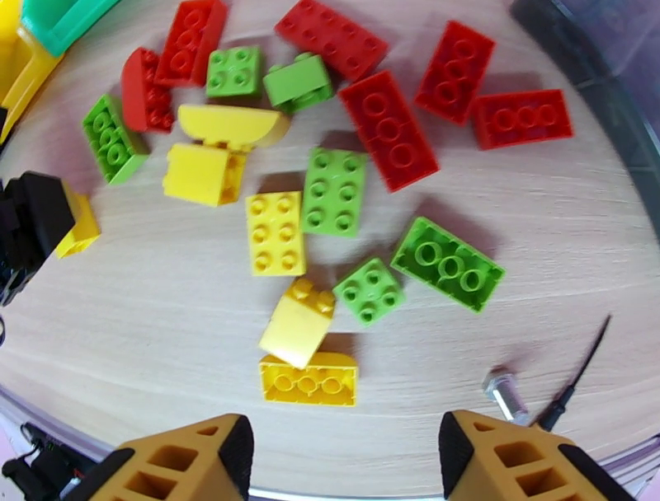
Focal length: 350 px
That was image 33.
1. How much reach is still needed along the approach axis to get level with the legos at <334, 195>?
about 5.0 in
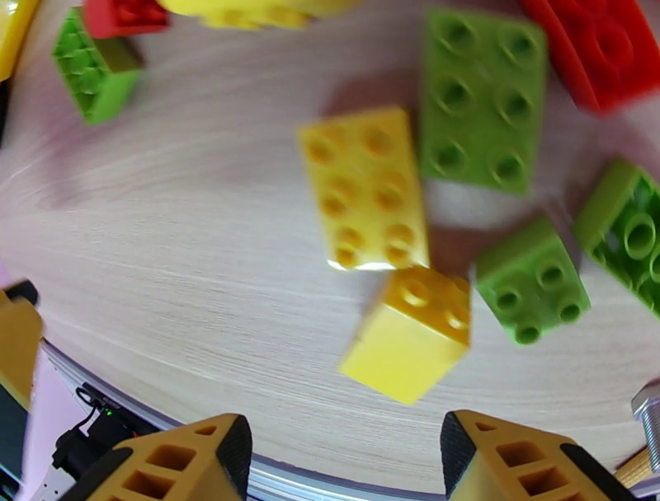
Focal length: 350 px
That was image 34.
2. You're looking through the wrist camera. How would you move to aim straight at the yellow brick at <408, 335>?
right: 0.7 in, up: 0.7 in
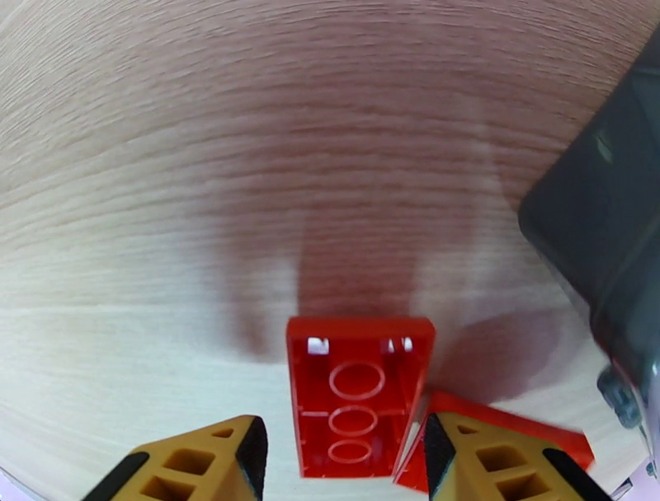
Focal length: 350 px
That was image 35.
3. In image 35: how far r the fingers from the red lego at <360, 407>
about 0.6 in
